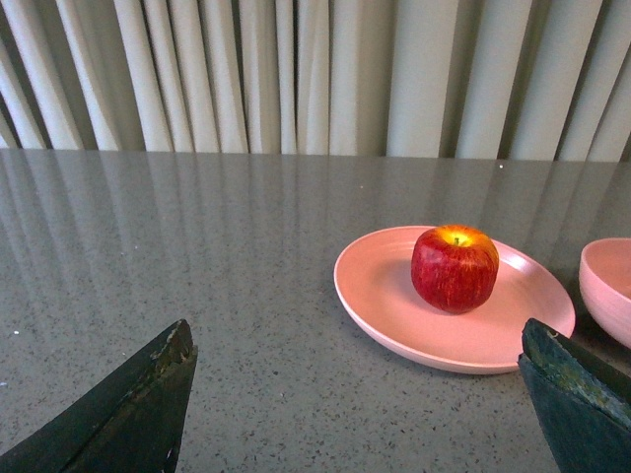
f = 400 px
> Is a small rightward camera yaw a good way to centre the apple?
Yes
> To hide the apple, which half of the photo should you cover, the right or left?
Right
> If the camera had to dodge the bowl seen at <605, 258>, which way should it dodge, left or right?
Left
